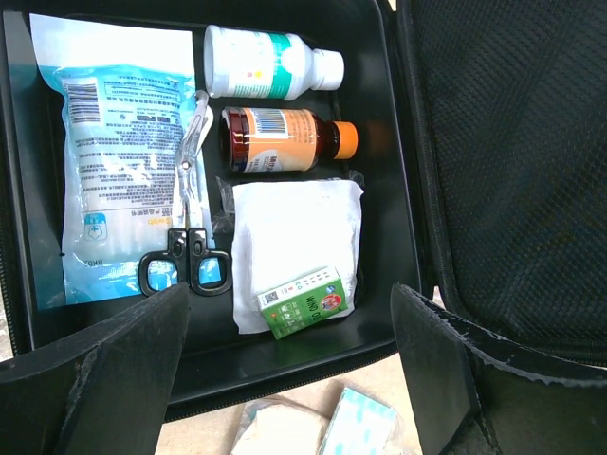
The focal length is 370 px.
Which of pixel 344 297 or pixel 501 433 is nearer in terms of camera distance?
pixel 501 433

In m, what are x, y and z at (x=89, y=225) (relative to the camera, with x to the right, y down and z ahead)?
(-0.136, -0.003, 0.227)

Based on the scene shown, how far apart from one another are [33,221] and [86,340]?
5.89 inches

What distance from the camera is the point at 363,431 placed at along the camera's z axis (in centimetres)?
30.8

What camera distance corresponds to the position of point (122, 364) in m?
0.09

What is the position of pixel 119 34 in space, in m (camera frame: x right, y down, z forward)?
(-0.124, -0.129, 0.239)

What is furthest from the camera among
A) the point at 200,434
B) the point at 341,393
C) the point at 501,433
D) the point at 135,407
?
the point at 341,393

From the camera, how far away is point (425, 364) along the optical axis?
10.6 centimetres

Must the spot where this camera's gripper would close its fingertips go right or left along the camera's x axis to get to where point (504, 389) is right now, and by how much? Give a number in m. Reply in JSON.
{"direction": "right", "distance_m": 0.043}

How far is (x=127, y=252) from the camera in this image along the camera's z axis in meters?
0.24

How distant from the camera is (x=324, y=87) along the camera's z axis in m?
0.29

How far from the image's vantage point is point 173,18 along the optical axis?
0.26 meters

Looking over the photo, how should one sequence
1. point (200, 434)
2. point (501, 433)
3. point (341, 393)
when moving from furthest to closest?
point (341, 393)
point (200, 434)
point (501, 433)

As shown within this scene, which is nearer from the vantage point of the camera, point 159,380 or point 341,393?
point 159,380

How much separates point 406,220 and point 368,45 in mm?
130

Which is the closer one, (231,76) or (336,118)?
(231,76)

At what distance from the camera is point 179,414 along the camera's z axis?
194 mm

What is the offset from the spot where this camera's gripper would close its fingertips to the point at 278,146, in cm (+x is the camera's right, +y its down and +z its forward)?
(-1.3, -8.1, 10.1)

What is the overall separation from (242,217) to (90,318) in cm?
11.6

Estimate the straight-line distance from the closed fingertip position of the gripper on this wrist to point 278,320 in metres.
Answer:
0.13

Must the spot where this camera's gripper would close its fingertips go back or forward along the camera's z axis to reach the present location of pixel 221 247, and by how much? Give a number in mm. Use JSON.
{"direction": "forward", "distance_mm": 116}

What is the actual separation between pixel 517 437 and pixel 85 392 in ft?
0.27

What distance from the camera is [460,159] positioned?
0.23 meters

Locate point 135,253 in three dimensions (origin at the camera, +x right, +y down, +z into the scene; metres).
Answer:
(-0.113, 0.015, 0.238)

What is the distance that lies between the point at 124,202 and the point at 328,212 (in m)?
0.14

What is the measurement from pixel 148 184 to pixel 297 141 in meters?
0.10

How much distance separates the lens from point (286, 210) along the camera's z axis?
0.27 meters
